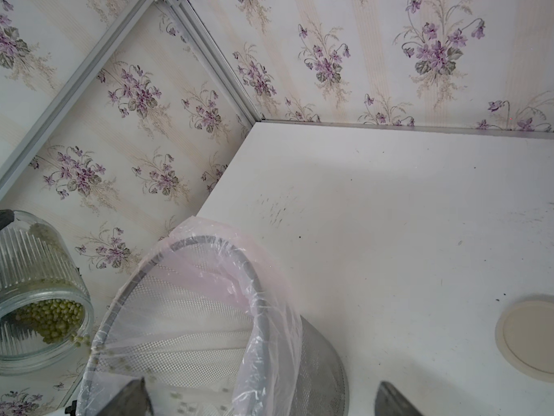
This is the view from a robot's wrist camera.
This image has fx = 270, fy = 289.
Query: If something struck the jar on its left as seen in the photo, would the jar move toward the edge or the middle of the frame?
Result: The middle.
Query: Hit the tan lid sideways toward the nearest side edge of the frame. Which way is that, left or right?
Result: Right.
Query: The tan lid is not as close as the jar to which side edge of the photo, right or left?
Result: Left.
